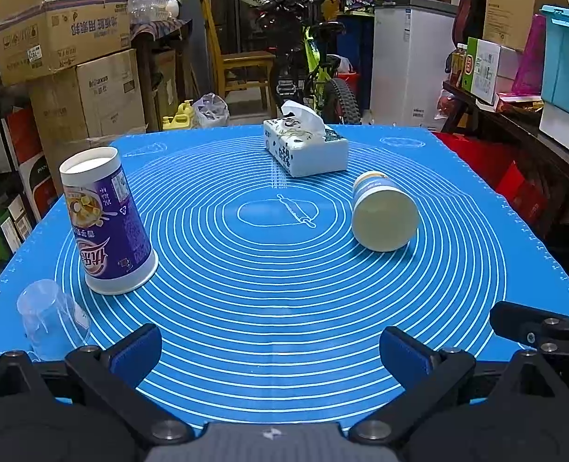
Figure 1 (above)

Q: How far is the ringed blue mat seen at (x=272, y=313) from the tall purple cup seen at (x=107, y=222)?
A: 15.9 centimeters.
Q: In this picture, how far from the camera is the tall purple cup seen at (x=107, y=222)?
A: 26.5 centimeters.
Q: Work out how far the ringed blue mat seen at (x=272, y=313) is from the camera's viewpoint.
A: 28.2 centimeters.
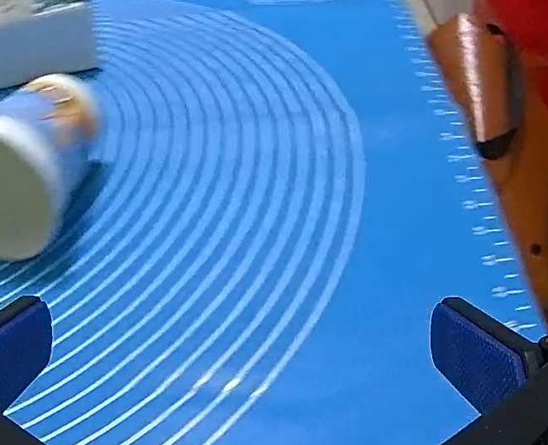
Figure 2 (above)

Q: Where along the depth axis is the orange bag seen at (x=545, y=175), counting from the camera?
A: 61.7 centimeters.
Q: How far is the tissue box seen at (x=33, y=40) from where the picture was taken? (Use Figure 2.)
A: 39.2 centimeters.
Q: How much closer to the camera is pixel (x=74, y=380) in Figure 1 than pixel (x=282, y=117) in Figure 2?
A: 28.3 centimeters.
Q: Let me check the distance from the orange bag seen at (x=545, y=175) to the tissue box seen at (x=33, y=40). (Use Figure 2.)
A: 50.8 centimeters.
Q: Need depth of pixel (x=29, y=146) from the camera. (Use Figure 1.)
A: 94.9 centimeters.
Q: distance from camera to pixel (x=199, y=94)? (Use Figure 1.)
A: 203.1 centimeters.
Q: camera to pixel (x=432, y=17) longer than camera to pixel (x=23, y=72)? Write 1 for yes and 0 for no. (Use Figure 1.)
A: 1
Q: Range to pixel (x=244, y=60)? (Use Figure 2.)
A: 42.1 centimeters.
